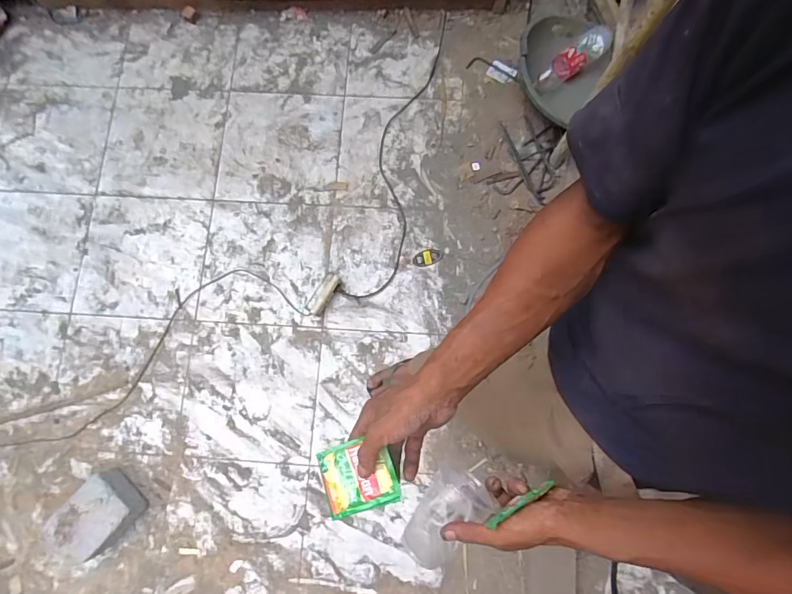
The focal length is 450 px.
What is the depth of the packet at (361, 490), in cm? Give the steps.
Endpoints: (324, 486), (393, 465)
Real size ≈ 8.2 cm
Apparent size = √((393 − 324)² + (486 − 465)²) = 72 px
Distance from the camera = focal length × real size / apparent size = 450 × 8.2 / 72 = 51.2 cm
